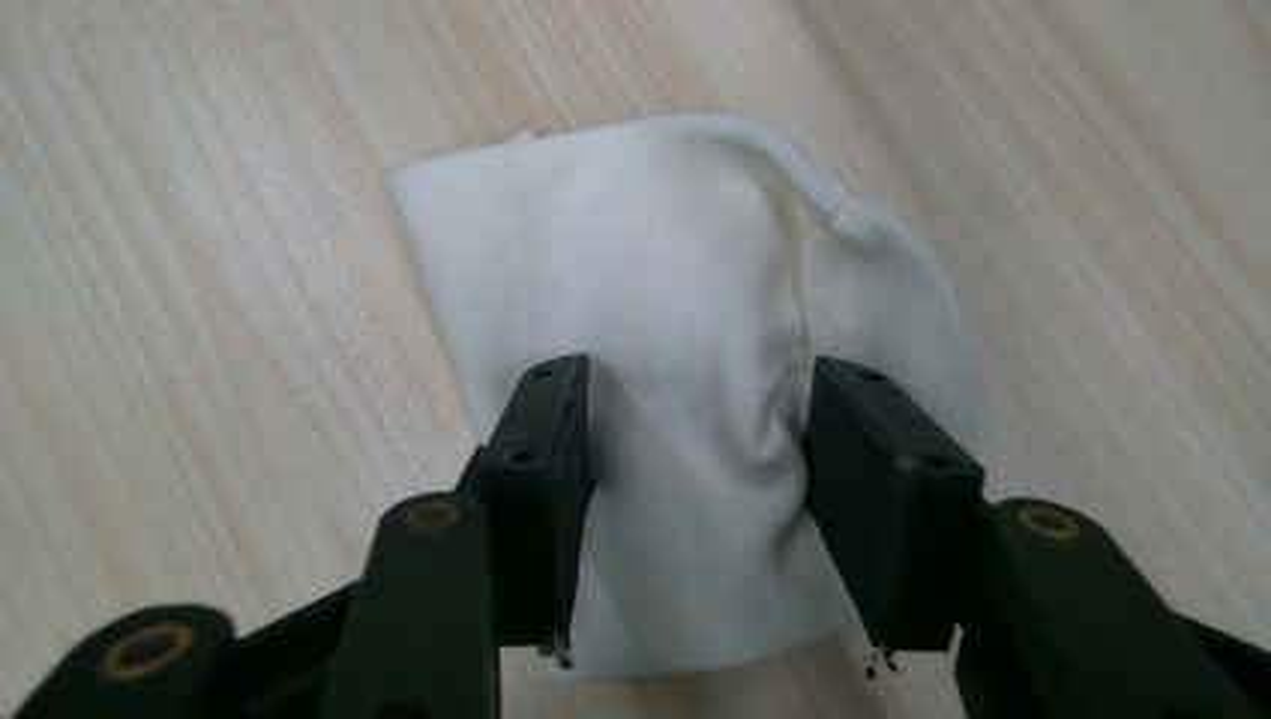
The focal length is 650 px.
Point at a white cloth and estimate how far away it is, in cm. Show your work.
Location: (654, 244)
Edge pixels: (627, 125), (813, 637)
Apparent size = √((813 − 627)² + (637 − 125)²) = 545 px
Actual size ≈ 9.0 cm
Distance from the camera = focal length × actual size ÷ apparent size = 650 × 9.0 ÷ 545 = 10.7 cm
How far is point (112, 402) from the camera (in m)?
0.116
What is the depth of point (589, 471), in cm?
9.5
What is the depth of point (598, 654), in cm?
11.3
